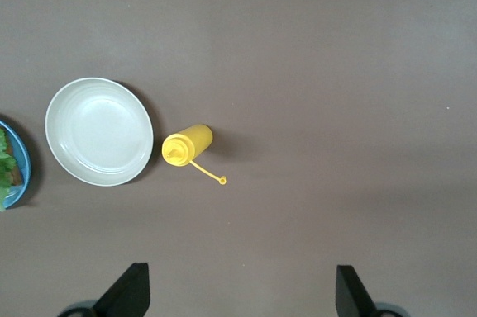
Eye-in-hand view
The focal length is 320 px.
Q1. Before approaching the yellow squeeze bottle, how far must I move horizontally and vertically to be lined up?
A1. Left: 10.0 centimetres and up: 4.1 centimetres

Q2. Question for the scene: gripper goes 62 centimetres ahead in its facing direction — is the yellow squeeze bottle still beyond it?
A2. No

